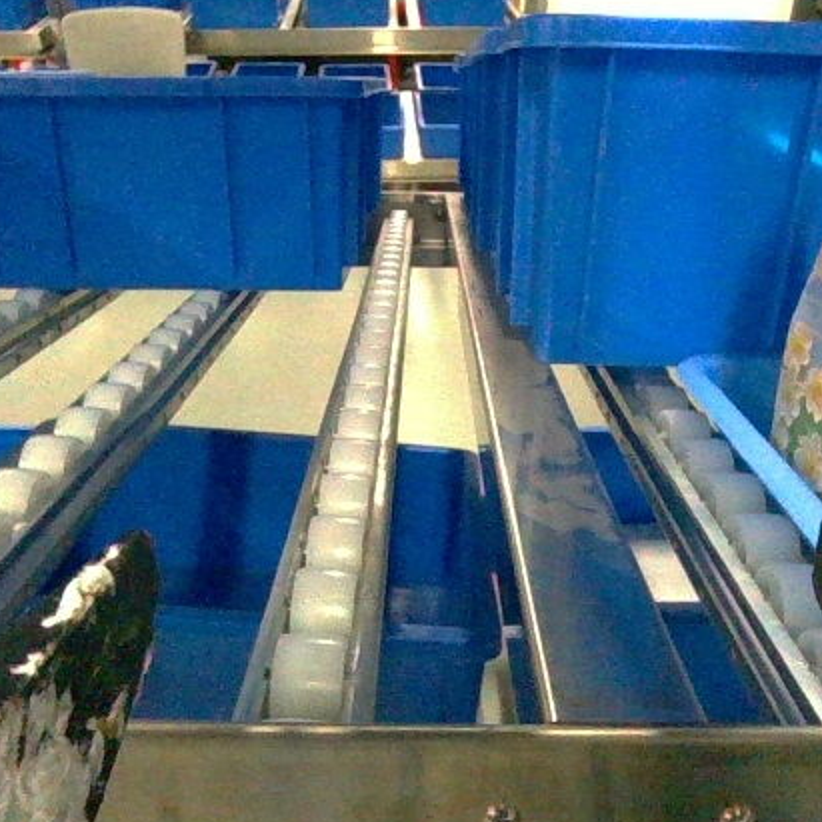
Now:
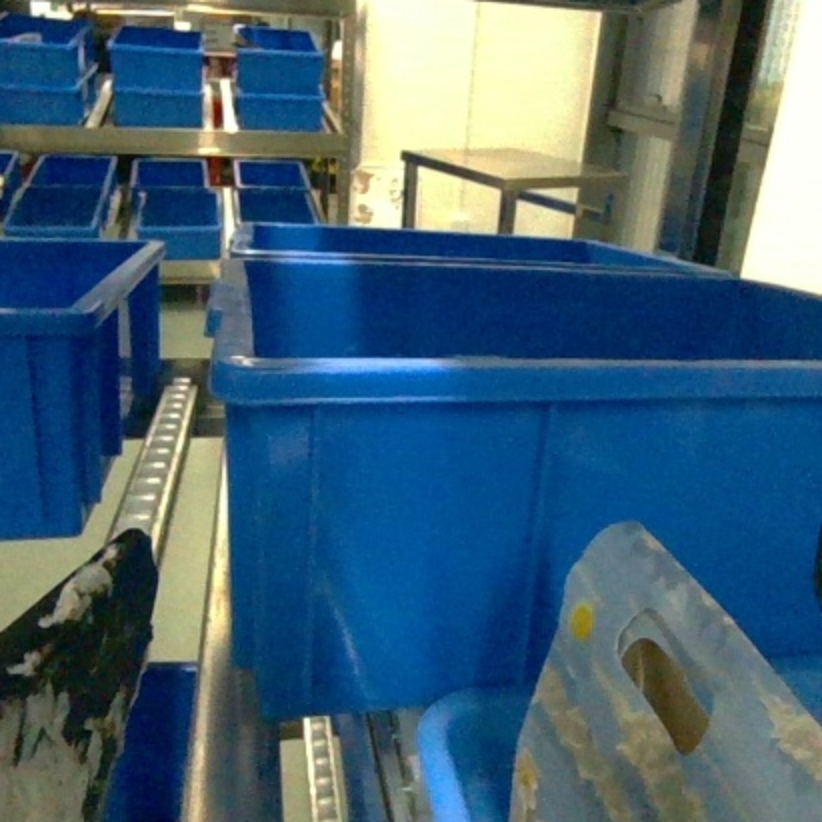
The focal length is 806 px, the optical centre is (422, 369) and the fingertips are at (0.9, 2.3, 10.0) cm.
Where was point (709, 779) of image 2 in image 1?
out of view
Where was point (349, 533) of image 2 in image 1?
[628, 187]
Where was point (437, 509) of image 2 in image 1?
[708, 169]
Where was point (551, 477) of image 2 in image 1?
[813, 149]
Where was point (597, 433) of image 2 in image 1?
out of view
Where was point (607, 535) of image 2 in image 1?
out of view
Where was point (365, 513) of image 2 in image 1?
[644, 168]
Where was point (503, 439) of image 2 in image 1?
[775, 102]
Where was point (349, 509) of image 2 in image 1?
[632, 162]
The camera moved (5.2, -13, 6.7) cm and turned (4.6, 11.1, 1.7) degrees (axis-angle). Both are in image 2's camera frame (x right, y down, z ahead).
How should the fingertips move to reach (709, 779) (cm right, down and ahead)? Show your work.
In image 1: out of view, so can't triangulate
Depth ≈ 19.0 cm
Right of the camera = (x - centre x) × depth / focal length = (709 - 422) × 19.0 / 806 = 6.8 cm
Down from the camera = (y - centre y) × depth / focal length = (779 - 369) × 19.0 / 806 = 9.7 cm
From the fingertips = (right, down, depth) - fingertips = (6.8, 9.7, 19.0) - (0.9, 2.3, 10.0) = (5.9, 7.4, 9.0) cm
Between the fingers? no
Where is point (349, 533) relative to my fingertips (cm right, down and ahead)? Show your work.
In image 1: (628, 187)
Lens distortion: small
Corrected for the turn = (628, 187) rotated by (-4.6, -11.1, -1.7) degrees = (461, 255)
Shift in y = 255 - 533 = -278 px
Pixels from centre = 255 - 369 = -114 px
Depth = (focal length × move down - pixels from centre × move ahead) / shift = (806 × (-13) - (-114) × 6.7) / (-278) = (-10478 - (-763.8)) / (-278) = -9714.2 / (-278) = 34.9 cm
Right of the camera = (x - centre x) × depth / focal length = (349 - 422) × 34.9 / 806 = -3.2 cm
Down from the camera = (y - centre y) × depth / focal length = (533 - 369) × 34.9 / 806 = 7.1 cm
From the fingertips = (right, down, depth) - fingertips = (-3.2, 7.1, 34.9) - (0.9, 2.3, 10.0) = (-4.1, 4.8, 24.9) cm
Between the fingers? no
